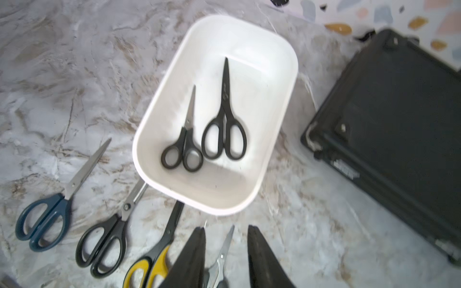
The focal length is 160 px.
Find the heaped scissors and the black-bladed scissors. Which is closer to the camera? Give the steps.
Heaped scissors: pixel (58, 202), depth ≈ 24.0 cm
Black-bladed scissors: pixel (224, 110), depth ≈ 27.3 cm
Compare the depths: 24.0 < 27.3
Closer to the camera: heaped scissors
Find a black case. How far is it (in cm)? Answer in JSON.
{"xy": [383, 130], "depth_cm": 21.3}
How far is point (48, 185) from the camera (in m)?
0.252
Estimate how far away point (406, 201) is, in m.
0.201
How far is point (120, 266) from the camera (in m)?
0.234
